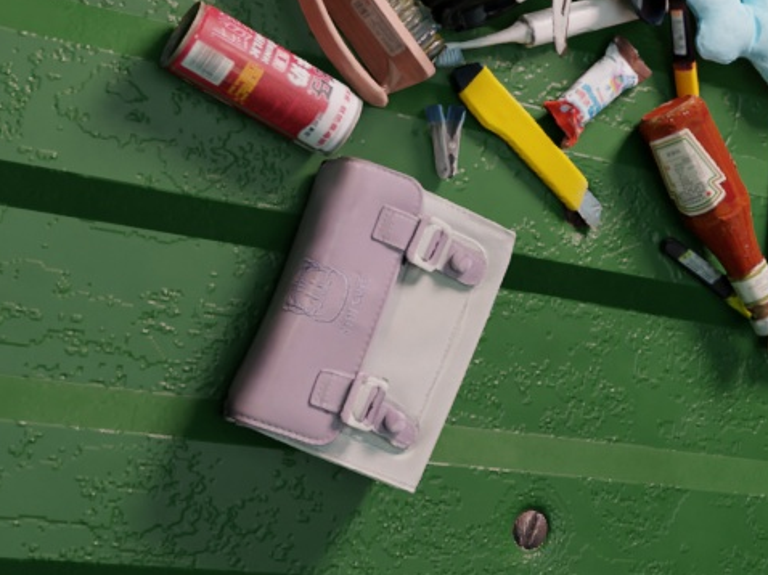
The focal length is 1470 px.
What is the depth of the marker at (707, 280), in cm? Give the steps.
Opposite edges: (659, 242), (751, 315)
True size across the view: about 9.8 cm
Size in pixels = sqrt((751 - 659)^2 + (315 - 242)^2) = 117 px
Depth = focal length * true size / size in pixels = 1470 * 9.8 / 117 = 123.1 cm
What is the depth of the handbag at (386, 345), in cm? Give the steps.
Opposite edges: (418, 181), (309, 454)
True size across the view: about 20.6 cm
Size in pixels = sqrt((418 - 309)^2 + (454 - 181)^2) = 294 px
Depth = focal length * true size / size in pixels = 1470 * 20.6 / 294 = 103.0 cm
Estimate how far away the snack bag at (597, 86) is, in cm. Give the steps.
Opposite edges: (555, 128), (638, 52)
True size across the view: about 9.0 cm
Size in pixels = sqrt((638 - 555)^2 + (128 - 52)^2) = 113 px
Depth = focal length * true size / size in pixels = 1470 * 9.0 / 113 = 117.1 cm
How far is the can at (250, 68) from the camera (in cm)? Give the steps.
Opposite edges: (175, 29), (351, 134)
True size across the view: about 14.3 cm
Size in pixels = sqrt((351 - 175)^2 + (134 - 29)^2) = 205 px
Depth = focal length * true size / size in pixels = 1470 * 14.3 / 205 = 102.5 cm
